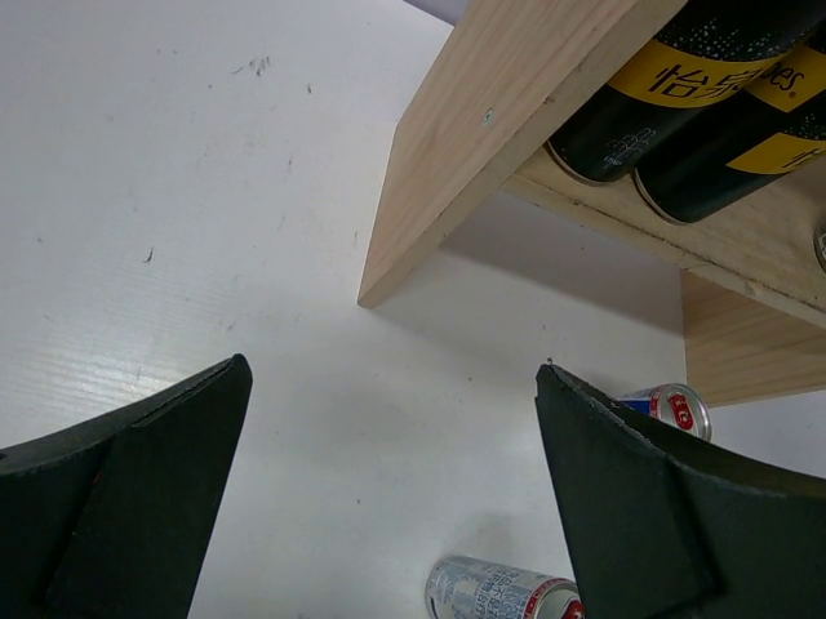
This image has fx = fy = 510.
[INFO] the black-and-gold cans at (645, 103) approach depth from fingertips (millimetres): 124
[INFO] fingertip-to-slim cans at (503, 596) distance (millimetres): 221
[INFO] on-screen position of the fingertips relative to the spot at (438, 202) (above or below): below
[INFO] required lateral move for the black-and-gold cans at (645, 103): right
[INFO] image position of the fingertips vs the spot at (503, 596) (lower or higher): higher
